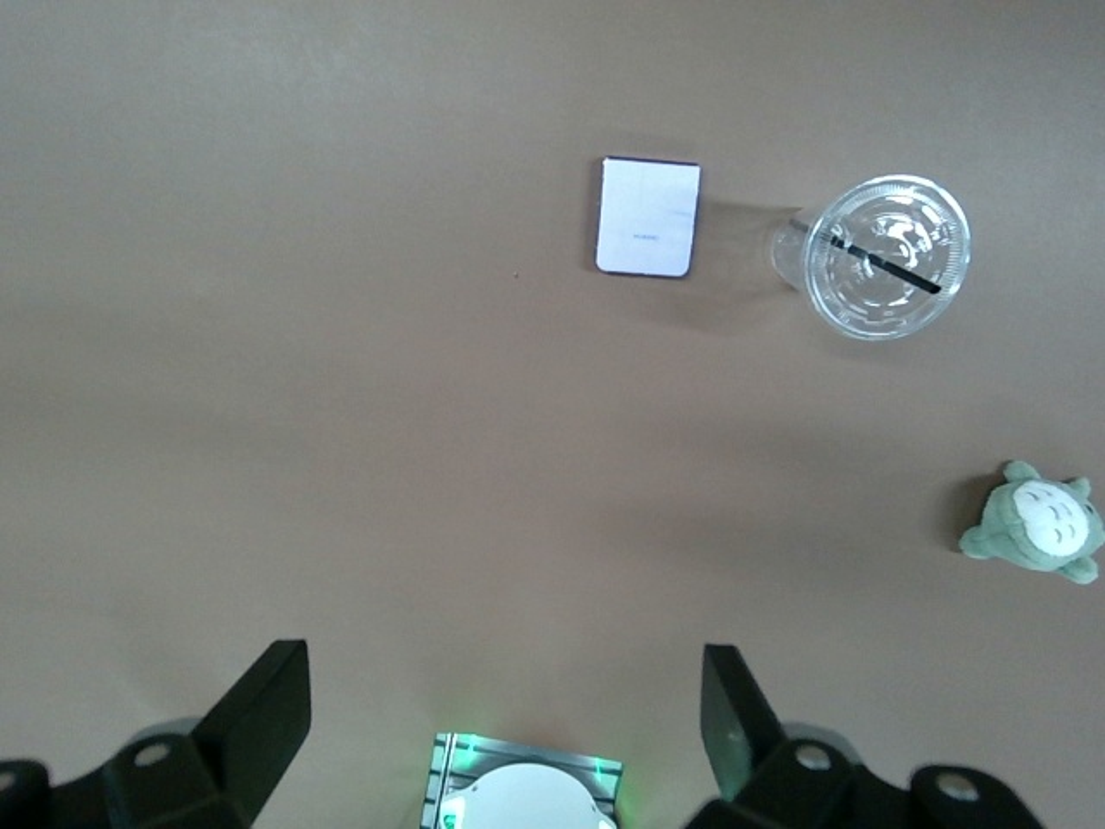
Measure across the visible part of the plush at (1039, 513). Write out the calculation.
Physical span ≈ 7.4 cm
Endpoints: (1026, 567), (1047, 481)
Apparent span = √((1047 − 1026)² + (567 − 481)²) = 89 px
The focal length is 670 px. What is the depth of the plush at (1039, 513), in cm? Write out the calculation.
Depth = focal length × physical span ÷ apparent span = 670 × 7.4 ÷ 89 = 55.7 cm
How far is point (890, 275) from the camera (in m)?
0.408
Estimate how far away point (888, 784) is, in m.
0.106
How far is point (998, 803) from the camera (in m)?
0.092
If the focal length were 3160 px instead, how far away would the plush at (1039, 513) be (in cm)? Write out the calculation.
Depth = focal length × physical span ÷ apparent span = 3160 × 7.4 ÷ 89 = 262.7 cm
